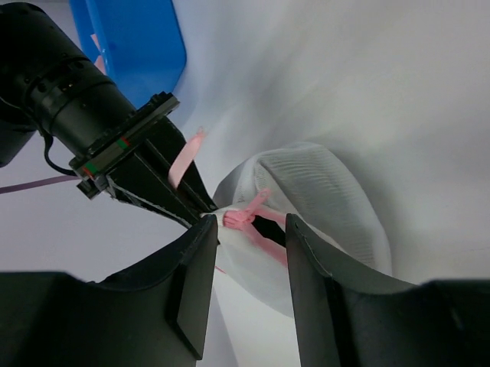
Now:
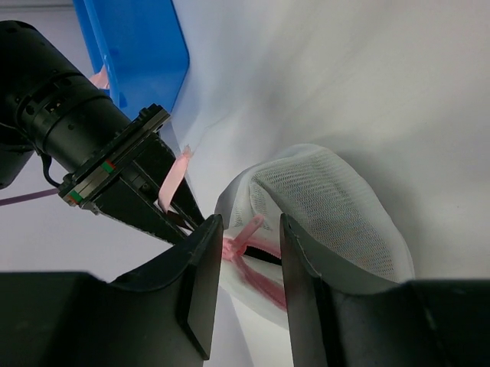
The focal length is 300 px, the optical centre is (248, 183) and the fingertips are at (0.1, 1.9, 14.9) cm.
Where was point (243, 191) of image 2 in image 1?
[248, 172]
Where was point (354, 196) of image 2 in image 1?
[346, 191]
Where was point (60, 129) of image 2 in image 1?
[70, 109]
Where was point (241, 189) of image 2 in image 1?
[246, 170]
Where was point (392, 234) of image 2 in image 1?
[376, 229]
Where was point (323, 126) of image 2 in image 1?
[317, 126]
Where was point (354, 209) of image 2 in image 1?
[344, 203]
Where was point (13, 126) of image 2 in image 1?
[18, 106]
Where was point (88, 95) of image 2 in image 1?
[97, 80]
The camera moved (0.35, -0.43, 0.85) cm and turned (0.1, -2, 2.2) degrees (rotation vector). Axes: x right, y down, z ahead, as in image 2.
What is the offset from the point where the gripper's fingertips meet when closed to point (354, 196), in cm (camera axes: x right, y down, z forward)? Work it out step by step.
Match in image 1: (346, 191)
Lens distortion: small
With the camera's turn undone = (346, 191) rotated by (-0.1, 2, -2.2) degrees = (358, 188)
Shift in y = 188 - 196 = -8 px, too small to triangulate
Depth ~ 18.3 cm
Right of the camera = (x - centre x) * depth / focal length = (354 - 248) * 18.3 / 300 = 6.5 cm
Down from the camera = (y - centre y) * depth / focal length = (196 - 183) * 18.3 / 300 = 0.8 cm
From the fingertips = (right, down, depth) - fingertips = (6.5, 0.8, 18.3) - (0.1, 1.9, 14.9) = (6.4, -1.1, 3.4) cm
Between the fingers? no
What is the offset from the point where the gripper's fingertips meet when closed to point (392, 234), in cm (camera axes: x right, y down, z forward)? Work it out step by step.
Match in image 1: (376, 229)
Lens distortion: small
With the camera's turn undone = (376, 229) rotated by (-0.1, 2, -2.2) degrees = (390, 225)
Shift in y = 225 - 234 = -9 px, too small to triangulate
Depth ~ 18.2 cm
Right of the camera = (x - centre x) * depth / focal length = (392 - 248) * 18.2 / 300 = 8.7 cm
Down from the camera = (y - centre y) * depth / focal length = (234 - 183) * 18.2 / 300 = 3.1 cm
From the fingertips = (right, down, depth) - fingertips = (8.7, 3.1, 18.2) - (0.1, 1.9, 14.9) = (8.6, 1.2, 3.3) cm
Between the fingers? no
